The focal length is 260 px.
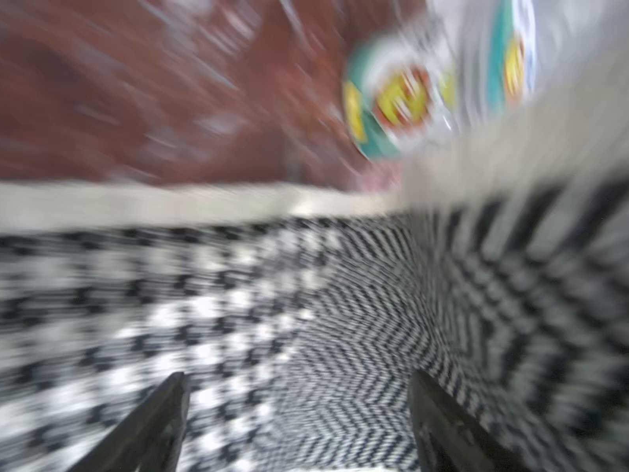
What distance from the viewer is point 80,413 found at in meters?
0.11

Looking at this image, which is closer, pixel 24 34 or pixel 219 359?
pixel 24 34

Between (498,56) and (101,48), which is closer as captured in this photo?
(101,48)

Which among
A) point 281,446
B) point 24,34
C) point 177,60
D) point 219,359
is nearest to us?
point 24,34

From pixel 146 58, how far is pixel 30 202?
70mm

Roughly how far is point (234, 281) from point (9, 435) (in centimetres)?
10.3

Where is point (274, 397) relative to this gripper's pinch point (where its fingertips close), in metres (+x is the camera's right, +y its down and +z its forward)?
(-0.022, 0.056, 0.088)

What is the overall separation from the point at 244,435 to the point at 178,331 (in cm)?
8.7

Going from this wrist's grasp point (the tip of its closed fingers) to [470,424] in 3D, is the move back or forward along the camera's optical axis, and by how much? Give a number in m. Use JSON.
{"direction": "back", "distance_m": 0.025}

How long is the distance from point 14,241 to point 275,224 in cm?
11.4

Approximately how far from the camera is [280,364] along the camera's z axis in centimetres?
18.3

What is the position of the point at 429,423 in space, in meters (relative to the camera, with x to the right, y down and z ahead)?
(0.034, 0.053, 0.082)

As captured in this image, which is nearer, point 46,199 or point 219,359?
point 46,199

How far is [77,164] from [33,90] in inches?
1.01

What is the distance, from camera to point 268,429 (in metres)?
0.18

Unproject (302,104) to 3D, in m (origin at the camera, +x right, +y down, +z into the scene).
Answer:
(-0.008, -0.077, 0.165)

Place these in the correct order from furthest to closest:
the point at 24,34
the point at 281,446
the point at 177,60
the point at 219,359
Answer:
the point at 281,446, the point at 219,359, the point at 177,60, the point at 24,34

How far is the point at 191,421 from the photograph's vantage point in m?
0.14

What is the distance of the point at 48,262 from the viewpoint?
9.6 centimetres

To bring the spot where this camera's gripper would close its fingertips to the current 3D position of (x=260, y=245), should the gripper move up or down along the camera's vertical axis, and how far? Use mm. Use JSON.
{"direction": "up", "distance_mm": 45}

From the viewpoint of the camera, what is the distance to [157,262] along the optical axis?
0.12 metres

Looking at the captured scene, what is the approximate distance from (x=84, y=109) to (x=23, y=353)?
0.300 feet

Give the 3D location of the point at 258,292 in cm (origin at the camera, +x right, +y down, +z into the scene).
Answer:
(-3.5, 3.3, 16.2)

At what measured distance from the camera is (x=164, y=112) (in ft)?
0.38

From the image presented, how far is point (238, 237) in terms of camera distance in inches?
5.84

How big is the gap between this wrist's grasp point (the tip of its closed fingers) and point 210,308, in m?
0.07

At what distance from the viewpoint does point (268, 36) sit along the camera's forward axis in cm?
14.4
